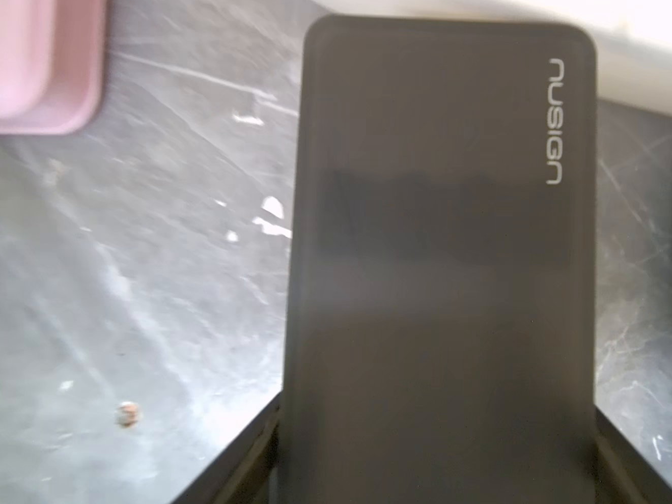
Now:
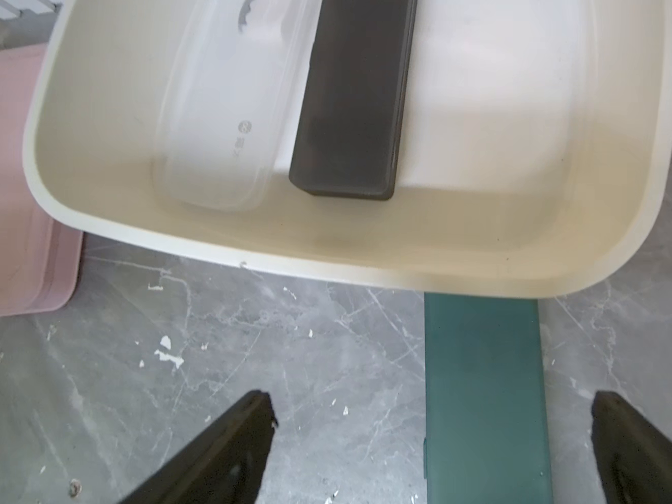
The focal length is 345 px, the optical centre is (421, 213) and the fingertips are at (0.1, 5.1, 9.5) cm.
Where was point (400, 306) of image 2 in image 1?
[646, 189]
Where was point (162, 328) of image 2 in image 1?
[265, 185]
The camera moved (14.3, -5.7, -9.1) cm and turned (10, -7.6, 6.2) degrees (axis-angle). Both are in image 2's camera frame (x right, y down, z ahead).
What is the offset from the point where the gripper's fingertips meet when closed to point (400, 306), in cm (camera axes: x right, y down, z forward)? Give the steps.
Match in image 1: (646, 189)
Lens distortion: small
Without the rotation = (646, 189) rotated by (-10, 7.6, -6.2) degrees = (716, 221)
Shift in x = 716 − 400 = 316 px
Pixels from centre = 716 − 421 = 295 px
Depth = (focal length × move right − pixels from centre × move ahead) / shift = (345 × 14.3 − 295 × (-9.1)) / 316 = (4933.5 − (-2684.5)) / 316 = 7618 / 316 = 24.1 cm
Right of the camera ≈ -1.5 cm
Down from the camera ≈ 6.0 cm
From the fingertips = (right, down, depth) − fingertips = (-1.5, 6.0, 24.1) − (0.1, 5.1, 9.5) = (-1.6, 0.9, 14.6) cm
Between the fingers? no
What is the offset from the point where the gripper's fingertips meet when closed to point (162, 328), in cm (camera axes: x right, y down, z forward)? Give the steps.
Match in image 1: (265, 185)
Lens distortion: small
Without the rotation = (265, 185) rotated by (-10, 7.6, -6.2) degrees = (318, 259)
Shift in x = 318 − 162 = 156 px
Pixels from centre = 318 − 421 = -103 px
Depth = (focal length × move right − pixels from centre × move ahead) / shift = (345 × 14.3 − (-103) × (-9.1)) / 156 = (4933.5 − 937.3) / 156 = 3996.2 / 156 = 25.6 cm
Right of the camera ≈ -19.4 cm
Down from the camera ≈ 8.0 cm
From the fingertips = (right, down, depth) − fingertips = (-19.4, 8.0, 25.6) − (0.1, 5.1, 9.5) = (-19.5, 2.9, 16.1) cm
Between the fingers? no
